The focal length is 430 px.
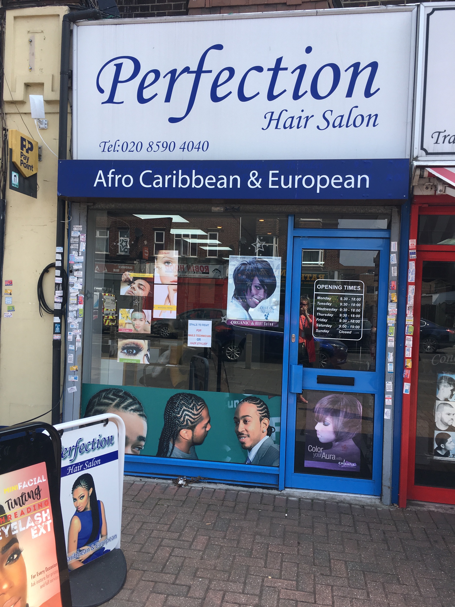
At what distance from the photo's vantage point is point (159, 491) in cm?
416

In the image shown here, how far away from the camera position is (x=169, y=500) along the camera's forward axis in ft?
13.1

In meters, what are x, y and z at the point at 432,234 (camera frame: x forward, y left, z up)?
(4.10, -1.96, 0.66)

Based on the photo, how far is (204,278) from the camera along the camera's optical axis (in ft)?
14.9

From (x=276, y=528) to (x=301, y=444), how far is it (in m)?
0.95

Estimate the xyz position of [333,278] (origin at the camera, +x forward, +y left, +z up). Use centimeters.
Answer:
(426, -105, 25)

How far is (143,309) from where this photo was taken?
4.69 m

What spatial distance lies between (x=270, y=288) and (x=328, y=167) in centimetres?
128

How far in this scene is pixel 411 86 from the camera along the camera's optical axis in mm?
3949

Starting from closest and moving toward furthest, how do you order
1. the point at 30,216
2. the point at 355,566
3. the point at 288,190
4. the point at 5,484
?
the point at 5,484, the point at 355,566, the point at 288,190, the point at 30,216

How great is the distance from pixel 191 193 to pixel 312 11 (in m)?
2.04

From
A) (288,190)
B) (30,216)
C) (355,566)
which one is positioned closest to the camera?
(355,566)

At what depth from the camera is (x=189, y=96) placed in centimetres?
433

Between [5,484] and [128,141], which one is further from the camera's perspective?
[128,141]

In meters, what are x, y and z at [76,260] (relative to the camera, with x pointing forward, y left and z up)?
(4.62, 1.63, 0.46)

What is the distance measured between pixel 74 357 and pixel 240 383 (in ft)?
5.96

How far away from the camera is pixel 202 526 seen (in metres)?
3.57

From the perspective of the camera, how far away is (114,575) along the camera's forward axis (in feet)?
9.41

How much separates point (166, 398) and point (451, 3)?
452 centimetres

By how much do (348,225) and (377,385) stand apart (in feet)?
5.21

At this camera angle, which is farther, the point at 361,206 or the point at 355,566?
the point at 361,206

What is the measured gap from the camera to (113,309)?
15.6ft
